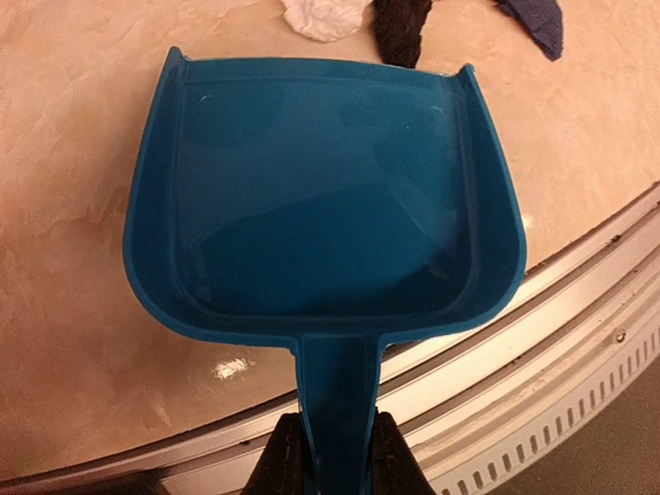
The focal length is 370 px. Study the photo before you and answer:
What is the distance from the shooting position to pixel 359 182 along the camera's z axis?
0.392ft

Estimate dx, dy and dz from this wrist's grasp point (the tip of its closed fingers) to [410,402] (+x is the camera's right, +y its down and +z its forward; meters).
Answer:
(0.040, 0.030, 0.081)

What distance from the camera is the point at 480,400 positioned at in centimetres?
18.1

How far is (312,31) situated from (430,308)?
141 millimetres

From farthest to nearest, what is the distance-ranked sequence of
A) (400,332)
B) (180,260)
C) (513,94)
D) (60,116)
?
(513,94)
(60,116)
(180,260)
(400,332)

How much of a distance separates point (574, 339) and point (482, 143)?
0.495 ft

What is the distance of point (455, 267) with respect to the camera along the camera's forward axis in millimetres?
114

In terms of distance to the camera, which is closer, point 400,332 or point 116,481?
point 400,332

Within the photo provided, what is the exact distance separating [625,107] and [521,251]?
0.669 feet

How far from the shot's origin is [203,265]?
10.7 centimetres

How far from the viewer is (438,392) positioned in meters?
0.177

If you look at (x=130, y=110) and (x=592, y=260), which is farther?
(x=592, y=260)

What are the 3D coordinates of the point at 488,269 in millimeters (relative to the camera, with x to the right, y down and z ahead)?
(50, 7, 109)

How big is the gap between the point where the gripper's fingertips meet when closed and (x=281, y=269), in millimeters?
50

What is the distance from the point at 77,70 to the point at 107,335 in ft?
0.462

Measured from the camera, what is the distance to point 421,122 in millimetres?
128

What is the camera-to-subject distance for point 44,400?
15.2 centimetres

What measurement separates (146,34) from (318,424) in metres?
0.191

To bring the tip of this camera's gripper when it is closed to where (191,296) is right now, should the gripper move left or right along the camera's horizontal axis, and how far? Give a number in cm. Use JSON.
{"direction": "left", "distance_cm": 4.4}

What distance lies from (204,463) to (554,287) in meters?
0.219

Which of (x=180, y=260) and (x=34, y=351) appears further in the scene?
(x=34, y=351)

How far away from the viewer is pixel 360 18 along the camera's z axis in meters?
0.160

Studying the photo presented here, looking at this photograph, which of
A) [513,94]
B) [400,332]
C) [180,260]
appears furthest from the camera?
[513,94]

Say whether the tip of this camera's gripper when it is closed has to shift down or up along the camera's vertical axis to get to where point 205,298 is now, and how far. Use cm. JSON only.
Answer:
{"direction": "up", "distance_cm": 3.6}

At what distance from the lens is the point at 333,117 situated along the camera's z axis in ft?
0.408

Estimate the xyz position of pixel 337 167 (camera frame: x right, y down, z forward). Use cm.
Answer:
(0.2, -2.7, 12.0)

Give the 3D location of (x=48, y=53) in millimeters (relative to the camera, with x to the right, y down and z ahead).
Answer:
(-160, -110, 141)
